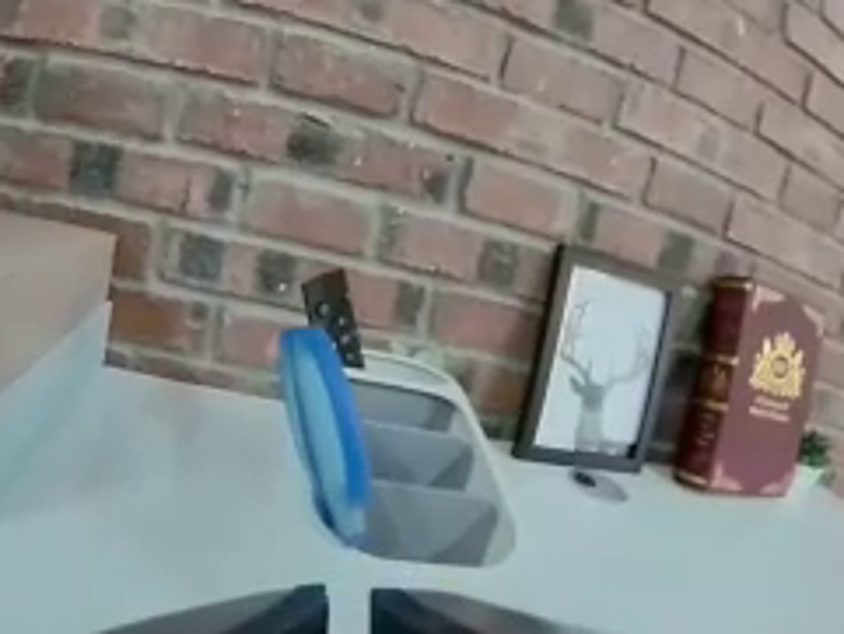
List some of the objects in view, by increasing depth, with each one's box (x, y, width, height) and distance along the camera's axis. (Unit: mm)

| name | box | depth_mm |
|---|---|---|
| grey compartment tray | [350, 378, 161, 189] | 217 |
| black remote control | [301, 270, 63, 98] | 295 |
| dark red book | [676, 280, 147, 217] | 476 |

